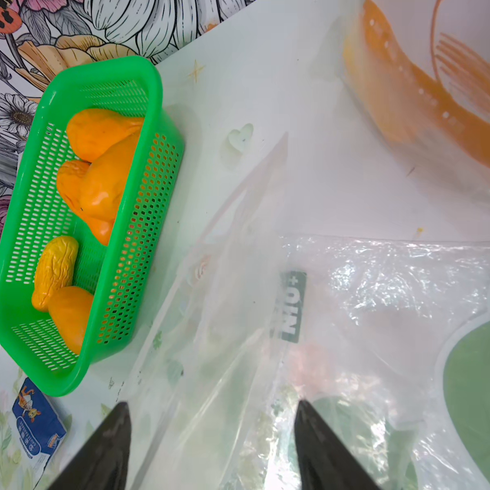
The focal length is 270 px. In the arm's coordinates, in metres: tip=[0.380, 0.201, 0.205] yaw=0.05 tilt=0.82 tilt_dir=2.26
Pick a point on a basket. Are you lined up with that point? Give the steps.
Basket: at (119, 85)
Where the gripper would land if it went straight down: (323, 345)
Offset right in the image ≈ -0.216 m
Offset up in the image ≈ 0.290 m
Image right, in the arm's axes = (cos(yaw), sin(yaw)) = (cos(0.05), sin(0.05)) = (0.999, 0.050)
Image up, in the arm's axes = (-sin(yaw), cos(yaw)) = (-0.050, 0.999)
Move = offset right × image right + offset up × image up = -0.216 × (0.999, 0.050) + 0.290 × (-0.050, 0.999) = (-0.230, 0.279) m
New position = tip + move = (0.380, 0.201) + (-0.230, 0.279) = (0.150, 0.480) m
Length of the move = √((-0.230)² + 0.279²) = 0.362 m
Lined up (within 0.02 m)? 0.362 ≥ 0.02, so no
